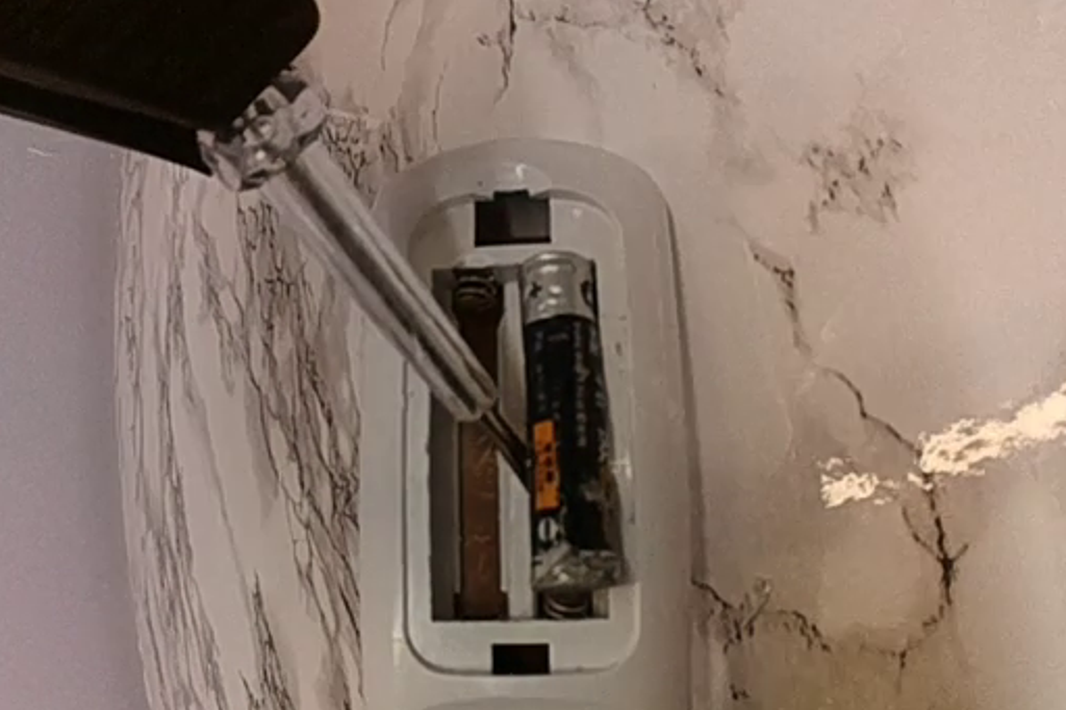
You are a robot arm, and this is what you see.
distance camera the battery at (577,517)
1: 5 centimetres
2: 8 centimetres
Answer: 2: 8 centimetres
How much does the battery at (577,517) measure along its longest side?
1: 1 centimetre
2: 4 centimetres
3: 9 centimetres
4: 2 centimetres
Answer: 2: 4 centimetres
